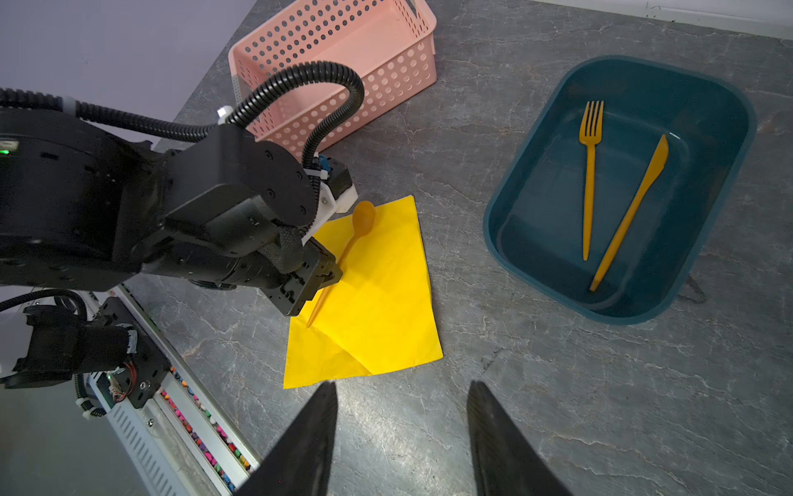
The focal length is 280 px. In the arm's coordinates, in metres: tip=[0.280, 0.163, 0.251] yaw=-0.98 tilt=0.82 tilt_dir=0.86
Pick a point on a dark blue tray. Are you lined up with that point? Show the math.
Dark blue tray: at (725, 98)
Where the gripper would land if lowered vertically: (456, 354)
Gap right in the image ≈ 0.266 m
Gap up in the image ≈ 0.212 m
Image right, in the arm's axes = (cos(yaw), sin(yaw)) = (cos(-0.98), sin(-0.98)) = (0.557, -0.830)
Image up, in the arm's axes = (-sin(yaw), cos(yaw)) = (0.830, 0.557)
Move = gap right × image right + gap up × image up = 0.266 × (0.557, -0.830) + 0.212 × (0.830, 0.557) = (0.324, -0.103) m
Target = tip + move = (0.280, 0.163) + (0.324, -0.103) = (0.604, 0.060) m
Distance to move = √(0.324² + (-0.103)²) = 0.340 m
Lined up (within 0.02 m)? 0.340 ≥ 0.02, so no
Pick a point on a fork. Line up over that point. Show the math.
Fork: at (590, 172)
Where the gripper would land if lowered vertically: (456, 354)
Gap right in the image ≈ 0.165 m
Gap up in the image ≈ 0.185 m
Image right, in the arm's axes = (cos(yaw), sin(yaw)) = (cos(-0.98), sin(-0.98)) = (0.557, -0.830)
Image up, in the arm's axes = (-sin(yaw), cos(yaw)) = (0.830, 0.557)
Move = gap right × image right + gap up × image up = 0.165 × (0.557, -0.830) + 0.185 × (0.830, 0.557) = (0.245, -0.034) m
Target = tip + move = (0.280, 0.163) + (0.245, -0.034) = (0.525, 0.129) m
Distance to move = √(0.245² + (-0.034)²) = 0.247 m
Lined up already (within 0.02 m)? 0.247 ≥ 0.02, so no
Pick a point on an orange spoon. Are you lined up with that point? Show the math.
Orange spoon: at (362, 219)
Where the gripper would land if lowered vertically: (456, 354)
Gap right in the image ≈ -0.116 m
Gap up in the image ≈ 0.163 m
Image right, in the arm's axes = (cos(yaw), sin(yaw)) = (cos(-0.98), sin(-0.98)) = (0.557, -0.830)
Image up, in the arm's axes = (-sin(yaw), cos(yaw)) = (0.830, 0.557)
Move = gap right × image right + gap up × image up = -0.116 × (0.557, -0.830) + 0.163 × (0.830, 0.557) = (0.071, 0.187) m
Target = tip + move = (0.280, 0.163) + (0.071, 0.187) = (0.351, 0.350) m
Distance to move = √(0.071² + 0.187²) = 0.200 m
Lined up (within 0.02 m)? 0.200 ≥ 0.02, so no
